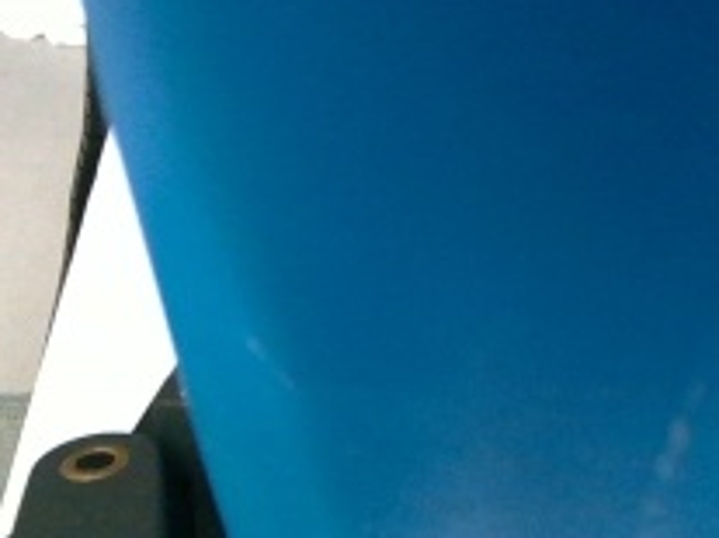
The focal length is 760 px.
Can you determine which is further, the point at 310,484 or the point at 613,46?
the point at 310,484

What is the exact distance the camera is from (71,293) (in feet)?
0.80

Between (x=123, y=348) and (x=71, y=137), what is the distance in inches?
50.85

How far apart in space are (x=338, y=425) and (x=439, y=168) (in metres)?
0.02

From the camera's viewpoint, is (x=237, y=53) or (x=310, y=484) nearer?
(x=237, y=53)

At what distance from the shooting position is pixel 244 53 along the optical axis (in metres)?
0.04

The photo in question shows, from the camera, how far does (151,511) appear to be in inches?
2.76

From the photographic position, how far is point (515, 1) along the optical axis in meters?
0.03

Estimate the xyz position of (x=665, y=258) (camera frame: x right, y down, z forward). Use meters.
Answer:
(0.016, -0.001, 0.040)

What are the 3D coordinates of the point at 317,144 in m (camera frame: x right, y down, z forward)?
(-0.002, -0.006, 0.038)

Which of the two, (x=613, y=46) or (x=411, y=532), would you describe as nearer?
(x=613, y=46)

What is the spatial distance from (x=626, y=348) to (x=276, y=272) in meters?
0.02

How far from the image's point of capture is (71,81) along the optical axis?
154.6cm

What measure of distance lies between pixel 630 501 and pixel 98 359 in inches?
7.73

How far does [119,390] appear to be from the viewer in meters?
0.21

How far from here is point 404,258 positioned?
0.137ft

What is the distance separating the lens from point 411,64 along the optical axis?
0.04m

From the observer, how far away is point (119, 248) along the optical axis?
10.10 inches

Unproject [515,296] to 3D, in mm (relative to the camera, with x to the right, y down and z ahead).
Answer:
(9, 2, 42)
